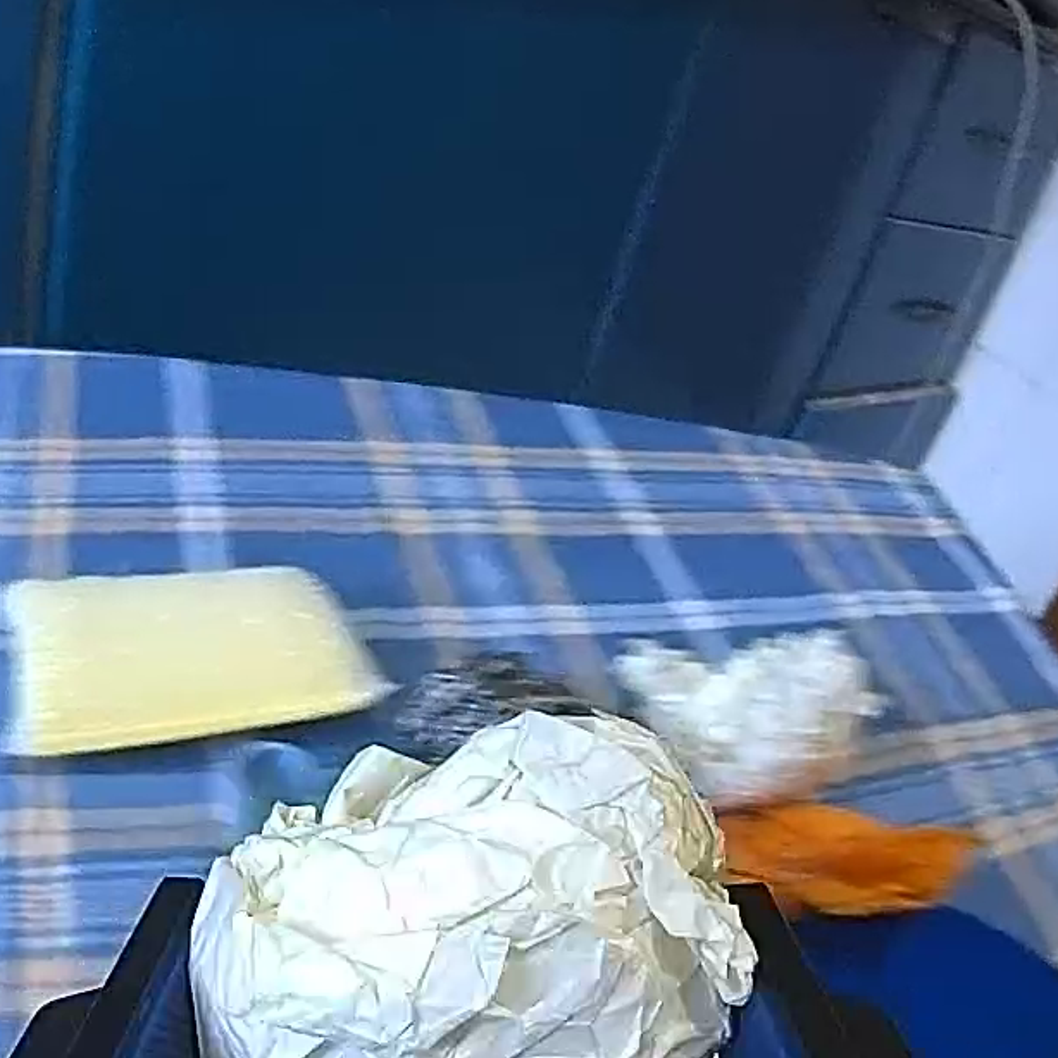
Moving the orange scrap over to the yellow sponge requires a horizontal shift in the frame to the left.
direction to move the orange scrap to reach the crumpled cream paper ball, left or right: left
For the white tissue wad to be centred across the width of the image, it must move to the left.
